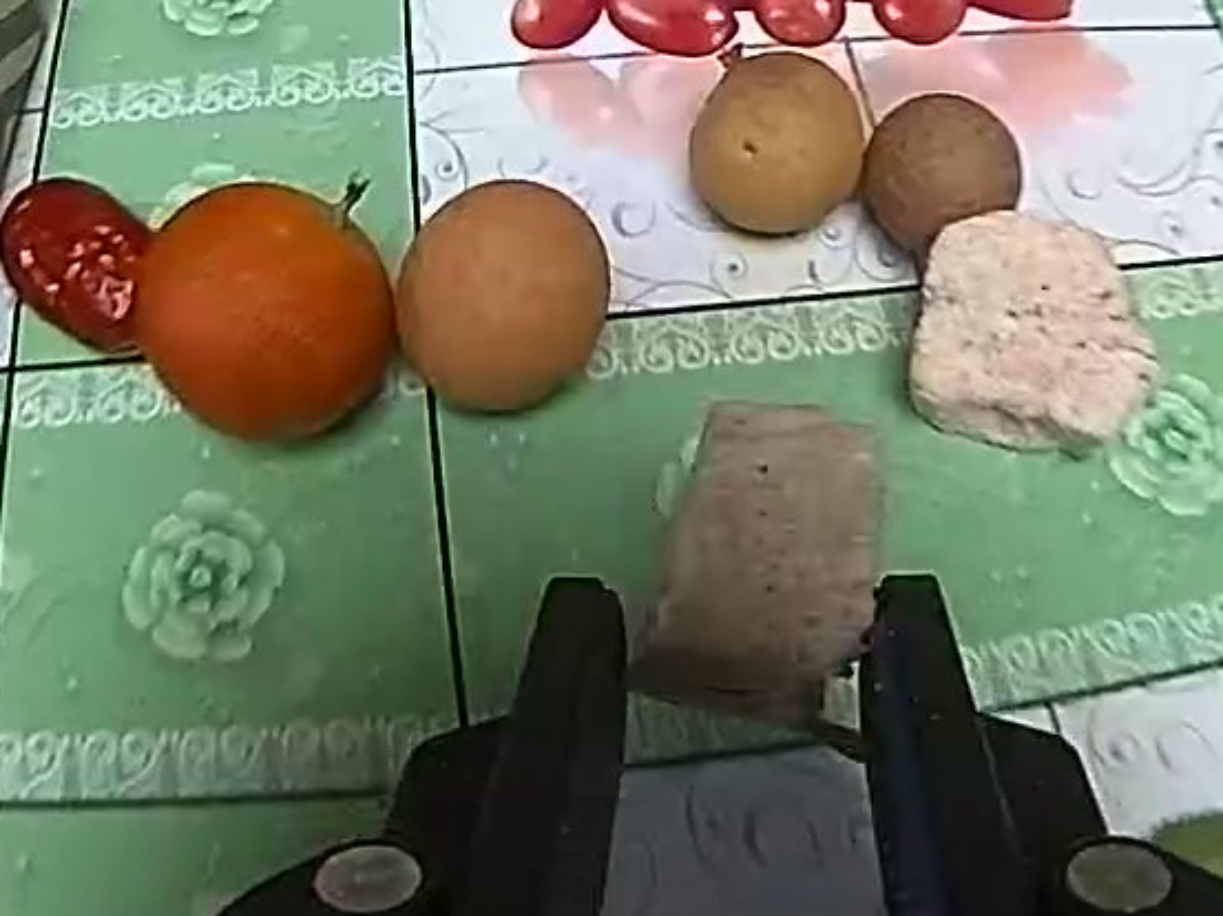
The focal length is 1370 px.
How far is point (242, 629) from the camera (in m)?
0.149
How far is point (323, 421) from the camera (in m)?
0.156
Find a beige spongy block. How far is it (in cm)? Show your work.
Position in the image: (1029, 348)
Edge pixels: (919, 312), (1156, 357)
Span in the image = √((1156 − 919)² + (357 − 312)²) = 241 px
Physical span ≈ 3.0 cm
Depth = focal length × physical span / span in the image = 1370 × 3.0 / 241 = 17.1 cm
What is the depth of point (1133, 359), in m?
0.164
